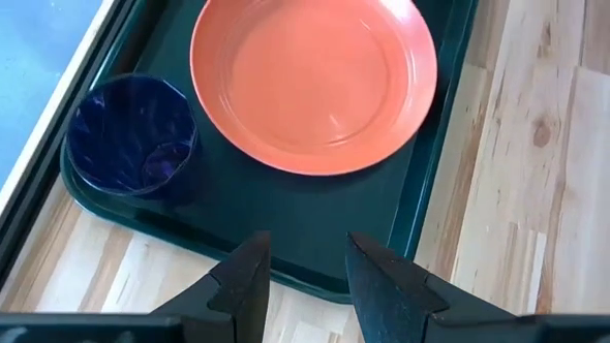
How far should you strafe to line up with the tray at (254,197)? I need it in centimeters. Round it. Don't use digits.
four centimetres to the left

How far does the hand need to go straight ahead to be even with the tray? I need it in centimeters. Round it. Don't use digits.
twenty-two centimetres

